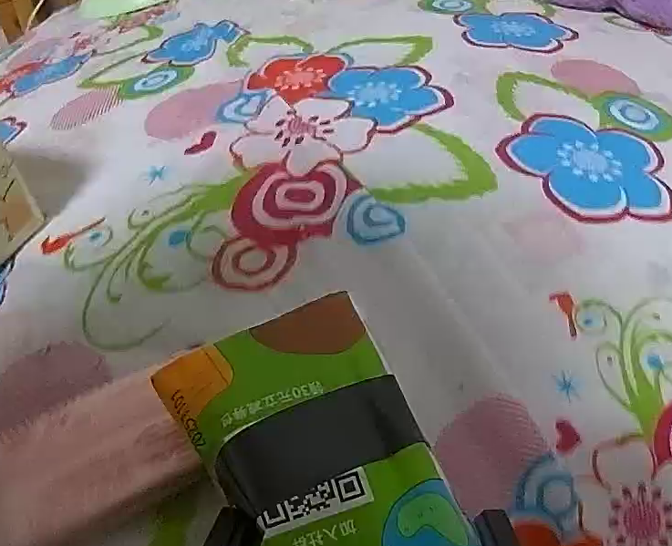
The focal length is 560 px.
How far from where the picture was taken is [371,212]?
20.9cm

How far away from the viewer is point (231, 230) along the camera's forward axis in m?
0.211

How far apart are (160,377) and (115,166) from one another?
0.173 m

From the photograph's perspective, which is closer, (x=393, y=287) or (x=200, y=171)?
(x=393, y=287)

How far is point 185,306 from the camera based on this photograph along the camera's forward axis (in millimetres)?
185

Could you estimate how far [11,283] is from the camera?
0.210 meters

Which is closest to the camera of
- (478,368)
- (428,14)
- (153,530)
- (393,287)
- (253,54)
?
(153,530)

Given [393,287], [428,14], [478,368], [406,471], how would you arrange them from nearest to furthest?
1. [406,471]
2. [478,368]
3. [393,287]
4. [428,14]

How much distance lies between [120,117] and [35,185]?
0.067 m

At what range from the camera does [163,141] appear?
0.272 meters

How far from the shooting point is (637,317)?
0.162 meters

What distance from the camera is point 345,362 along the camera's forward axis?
121 millimetres

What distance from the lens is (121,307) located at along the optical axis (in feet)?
0.621

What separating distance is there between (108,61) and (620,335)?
398 mm

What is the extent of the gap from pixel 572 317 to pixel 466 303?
1.34 inches

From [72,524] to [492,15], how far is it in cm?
40.4

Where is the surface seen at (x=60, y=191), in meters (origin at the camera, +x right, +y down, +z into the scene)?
(-0.136, -0.045, 0.255)

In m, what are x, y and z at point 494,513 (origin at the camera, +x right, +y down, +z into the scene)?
(0.032, 0.048, 0.103)

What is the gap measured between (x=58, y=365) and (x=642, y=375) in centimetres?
18.7

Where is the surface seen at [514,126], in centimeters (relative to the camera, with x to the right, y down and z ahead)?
(8.2, -7.2, 25.0)

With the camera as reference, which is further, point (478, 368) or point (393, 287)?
point (393, 287)

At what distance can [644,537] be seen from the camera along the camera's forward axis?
0.112 metres
